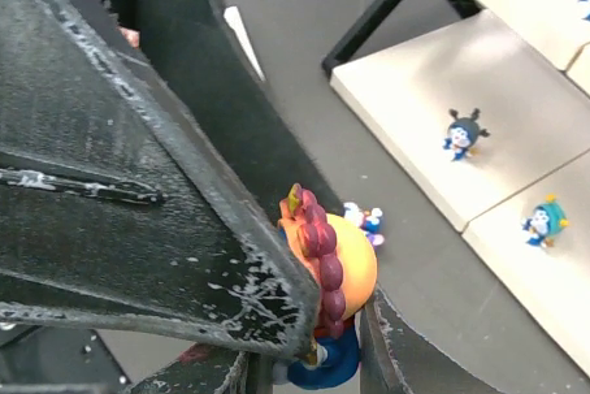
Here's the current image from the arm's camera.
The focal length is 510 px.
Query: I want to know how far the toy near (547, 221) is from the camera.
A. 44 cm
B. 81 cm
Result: A
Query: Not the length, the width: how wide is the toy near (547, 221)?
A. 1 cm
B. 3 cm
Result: B
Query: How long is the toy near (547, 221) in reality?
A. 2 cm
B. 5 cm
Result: B
